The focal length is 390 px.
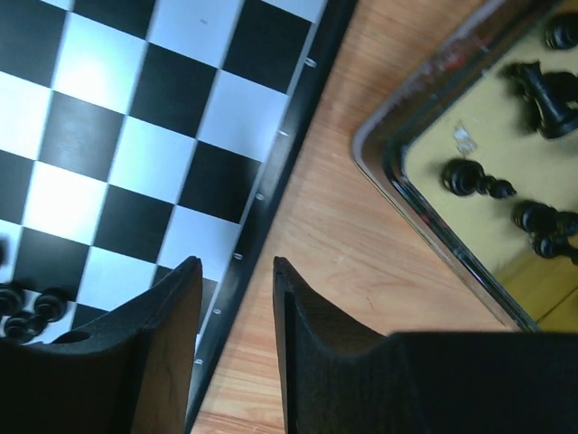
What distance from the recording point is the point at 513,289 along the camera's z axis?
244 mm

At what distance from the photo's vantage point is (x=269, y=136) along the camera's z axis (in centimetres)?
17.6

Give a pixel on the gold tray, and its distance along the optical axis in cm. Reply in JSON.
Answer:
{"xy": [414, 194], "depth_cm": 15.7}

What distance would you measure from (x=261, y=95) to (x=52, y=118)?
3.54 inches

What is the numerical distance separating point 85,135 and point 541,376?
0.173 meters

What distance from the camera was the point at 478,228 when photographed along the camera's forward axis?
228 mm

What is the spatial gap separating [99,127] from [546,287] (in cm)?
26.4

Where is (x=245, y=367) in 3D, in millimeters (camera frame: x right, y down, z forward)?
(-26, 89, 228)

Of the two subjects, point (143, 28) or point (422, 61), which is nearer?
point (143, 28)

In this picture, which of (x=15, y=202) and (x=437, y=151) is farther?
(x=437, y=151)

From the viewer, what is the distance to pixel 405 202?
0.172 metres

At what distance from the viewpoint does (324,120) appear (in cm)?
19.6

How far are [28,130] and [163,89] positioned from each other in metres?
0.061

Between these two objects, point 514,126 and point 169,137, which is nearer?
point 169,137

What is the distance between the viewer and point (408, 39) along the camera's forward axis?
7.57 inches

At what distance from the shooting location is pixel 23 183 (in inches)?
6.30

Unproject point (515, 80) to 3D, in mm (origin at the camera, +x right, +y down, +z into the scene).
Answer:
(114, -69, 206)

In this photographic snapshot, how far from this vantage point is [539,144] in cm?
22.0
